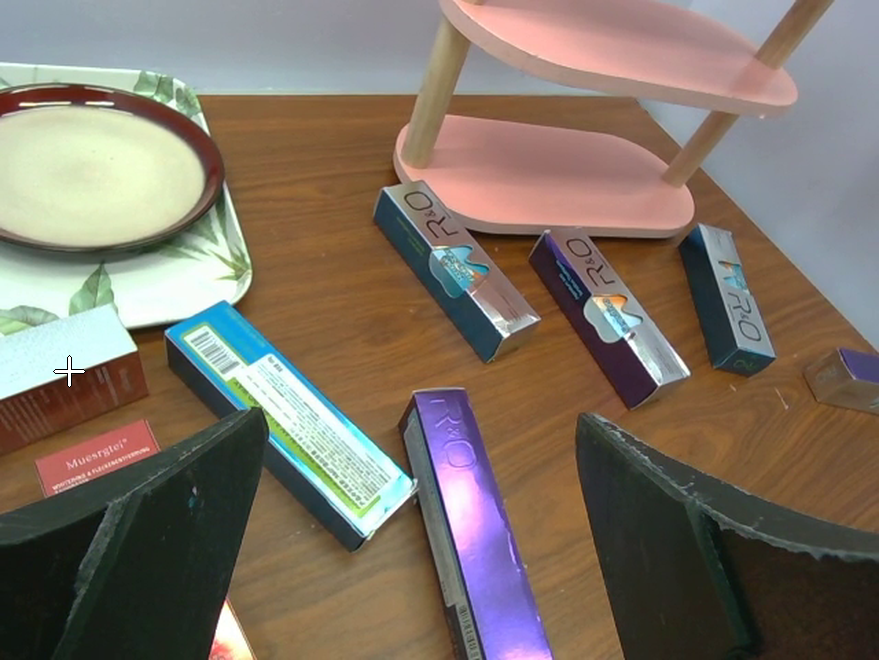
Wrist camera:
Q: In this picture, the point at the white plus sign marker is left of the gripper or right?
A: Left
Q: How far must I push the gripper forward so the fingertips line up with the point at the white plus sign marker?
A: 10.5 cm
